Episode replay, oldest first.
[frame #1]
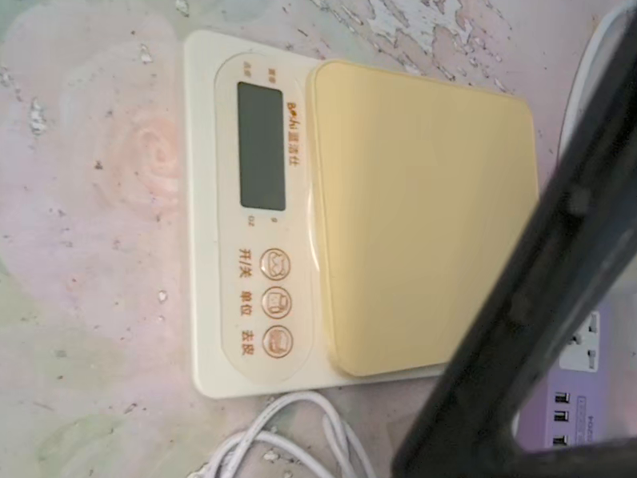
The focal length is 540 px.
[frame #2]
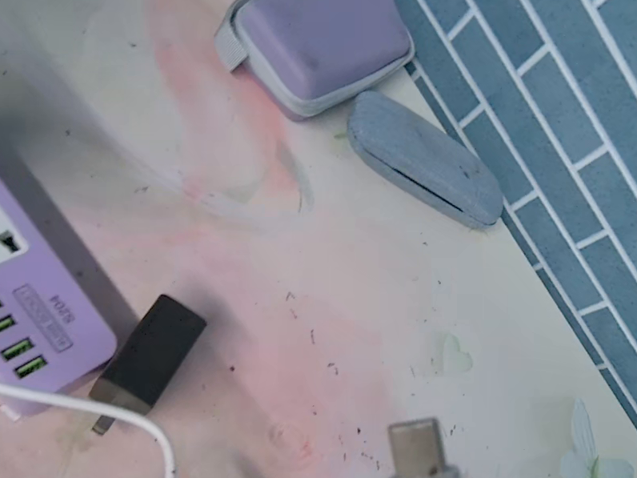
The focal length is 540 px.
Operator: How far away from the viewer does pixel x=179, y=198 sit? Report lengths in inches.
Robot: Approx. 15.2 inches.
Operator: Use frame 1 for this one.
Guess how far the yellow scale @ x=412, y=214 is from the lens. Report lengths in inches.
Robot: Approx. 10.1 inches.
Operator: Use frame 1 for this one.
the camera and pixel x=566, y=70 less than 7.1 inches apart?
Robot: No.
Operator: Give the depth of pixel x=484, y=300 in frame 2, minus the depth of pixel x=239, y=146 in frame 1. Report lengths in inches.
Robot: 9.5 inches.
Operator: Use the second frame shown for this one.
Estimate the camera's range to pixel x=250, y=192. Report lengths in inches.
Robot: Approx. 16.3 inches.
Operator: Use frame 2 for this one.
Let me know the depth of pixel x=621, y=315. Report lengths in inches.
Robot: Approx. 18.6 inches.
